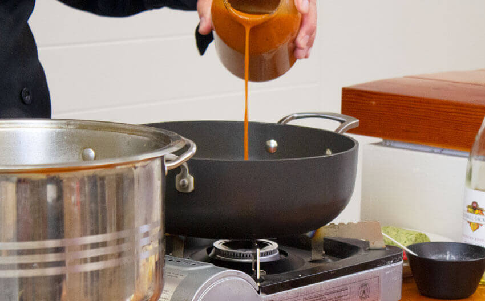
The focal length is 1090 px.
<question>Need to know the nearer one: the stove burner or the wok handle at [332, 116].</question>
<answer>stove burner</answer>
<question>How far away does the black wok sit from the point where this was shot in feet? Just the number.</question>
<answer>4.7</answer>
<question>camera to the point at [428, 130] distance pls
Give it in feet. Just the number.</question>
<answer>6.7</answer>
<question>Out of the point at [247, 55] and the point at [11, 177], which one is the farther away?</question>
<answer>point at [247, 55]</answer>
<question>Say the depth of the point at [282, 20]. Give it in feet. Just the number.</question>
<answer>5.4</answer>
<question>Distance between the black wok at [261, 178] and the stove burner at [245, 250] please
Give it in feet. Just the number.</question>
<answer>0.5</answer>
